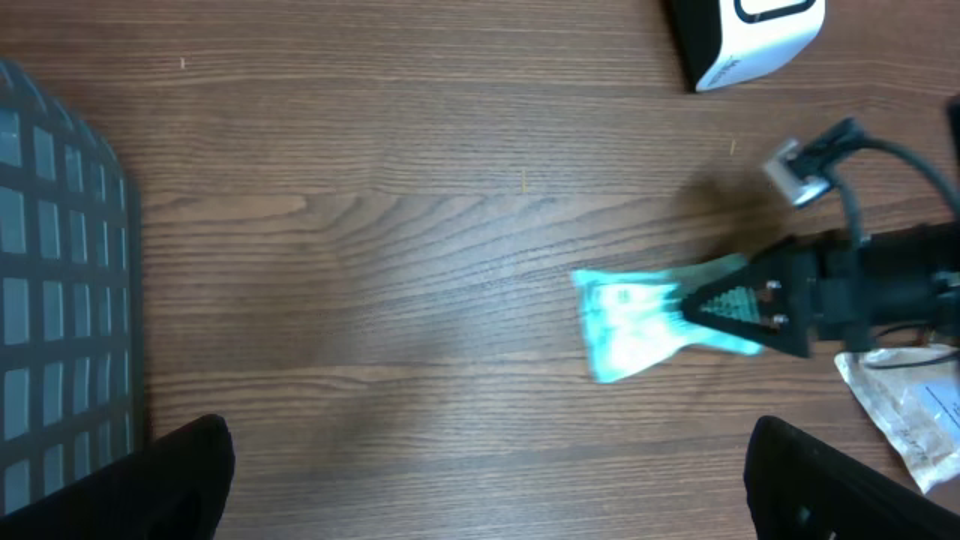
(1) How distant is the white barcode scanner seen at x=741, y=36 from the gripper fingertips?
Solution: Looks like 0.374m.
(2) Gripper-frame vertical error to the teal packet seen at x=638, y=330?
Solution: It's 0.137m down in the gripper's frame.
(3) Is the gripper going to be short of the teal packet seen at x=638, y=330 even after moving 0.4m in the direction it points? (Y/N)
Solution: N
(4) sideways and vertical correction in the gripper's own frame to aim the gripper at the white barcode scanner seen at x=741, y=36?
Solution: It's 0.186m to the right and 0.071m up.
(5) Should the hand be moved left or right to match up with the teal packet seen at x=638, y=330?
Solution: Right, that's it.
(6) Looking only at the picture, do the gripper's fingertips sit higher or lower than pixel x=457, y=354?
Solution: The gripper's fingertips are lower in the picture.
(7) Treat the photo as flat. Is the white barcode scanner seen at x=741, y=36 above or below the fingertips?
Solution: The white barcode scanner seen at x=741, y=36 appears above the fingertips in the photo.
